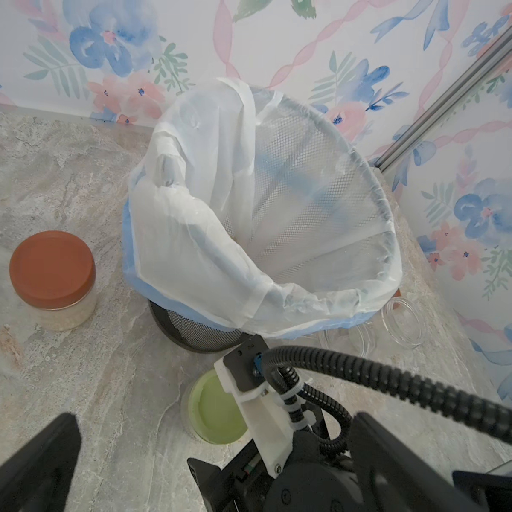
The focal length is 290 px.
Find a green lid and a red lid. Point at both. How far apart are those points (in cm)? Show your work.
Green lid: at (217, 422), depth ≈ 33.7 cm
Red lid: at (52, 269), depth ≈ 30.7 cm
Offset across the image ≈ 24.5 cm
Depth offset = 33.7 - 30.7 = 3.0 cm
Straight-line distance = √(offset across the image² + depth offset²) = √(24.5² + 3.0²) = 24.7 cm
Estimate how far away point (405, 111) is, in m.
0.754
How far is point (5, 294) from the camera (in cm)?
38.4
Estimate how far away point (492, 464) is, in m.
0.525
